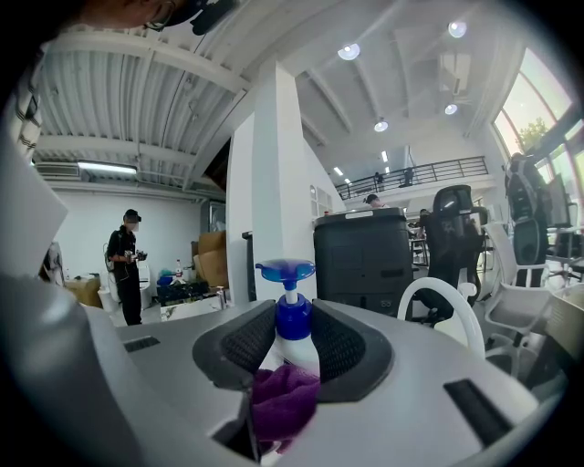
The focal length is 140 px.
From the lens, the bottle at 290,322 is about 0.09m away.
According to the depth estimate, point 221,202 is 2.13m from the camera.
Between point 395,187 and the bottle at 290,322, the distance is 6.06m.
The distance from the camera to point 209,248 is 1.35m.
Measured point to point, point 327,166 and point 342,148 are 1.02m apart.
